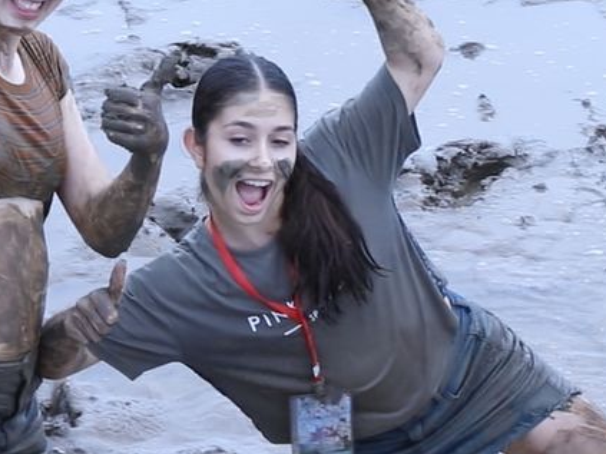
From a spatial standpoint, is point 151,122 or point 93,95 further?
point 93,95

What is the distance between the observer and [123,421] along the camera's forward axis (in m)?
5.74

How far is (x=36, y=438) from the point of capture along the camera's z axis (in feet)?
12.6

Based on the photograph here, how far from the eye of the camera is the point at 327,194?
12.1 ft

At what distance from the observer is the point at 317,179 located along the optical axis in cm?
370

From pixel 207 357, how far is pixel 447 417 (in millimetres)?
518

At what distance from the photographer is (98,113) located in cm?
764

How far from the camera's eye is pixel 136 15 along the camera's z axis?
8424mm

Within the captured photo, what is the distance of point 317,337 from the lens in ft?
12.2

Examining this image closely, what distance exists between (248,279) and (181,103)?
4.09 meters

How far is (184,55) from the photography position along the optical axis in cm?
797

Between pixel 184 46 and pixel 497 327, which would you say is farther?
pixel 184 46

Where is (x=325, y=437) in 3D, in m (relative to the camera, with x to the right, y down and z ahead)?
(0.04, 0.40, 3.72)

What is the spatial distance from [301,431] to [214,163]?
537mm

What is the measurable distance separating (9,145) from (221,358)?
0.57 meters

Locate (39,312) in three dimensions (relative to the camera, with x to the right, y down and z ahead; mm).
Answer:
(-507, 165, 3757)

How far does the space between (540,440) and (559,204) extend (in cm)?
295

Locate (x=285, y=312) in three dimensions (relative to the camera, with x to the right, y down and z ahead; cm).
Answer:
(-3, 16, 368)

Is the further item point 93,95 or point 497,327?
point 93,95

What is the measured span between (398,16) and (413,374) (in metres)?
0.70

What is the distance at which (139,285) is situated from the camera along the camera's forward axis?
12.2ft
